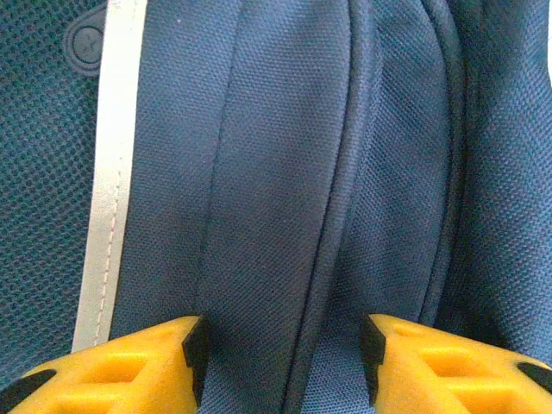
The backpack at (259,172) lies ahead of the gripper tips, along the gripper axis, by 0.6in.
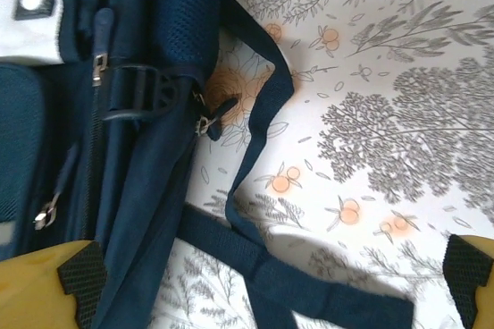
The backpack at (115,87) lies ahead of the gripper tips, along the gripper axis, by 4.0in.
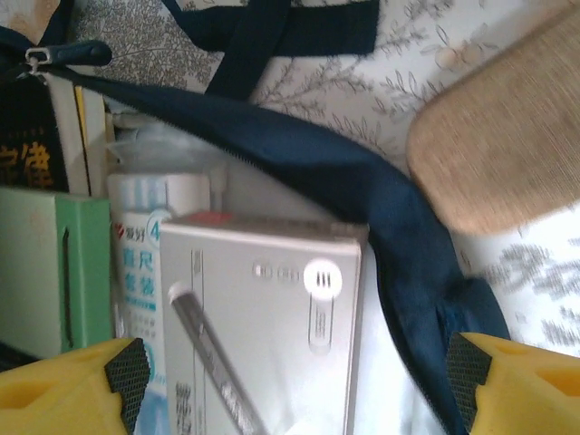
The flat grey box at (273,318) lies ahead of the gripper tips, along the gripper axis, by 1.5in.
